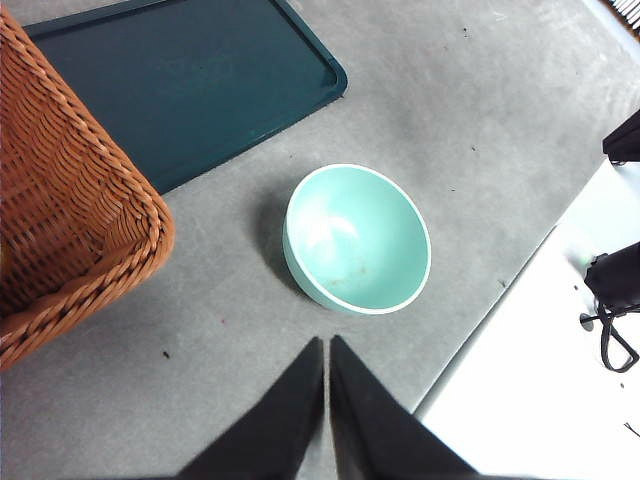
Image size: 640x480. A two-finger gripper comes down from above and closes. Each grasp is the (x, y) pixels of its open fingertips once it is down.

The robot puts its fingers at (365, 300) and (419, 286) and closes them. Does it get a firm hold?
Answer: No

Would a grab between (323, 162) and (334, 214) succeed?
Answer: Yes

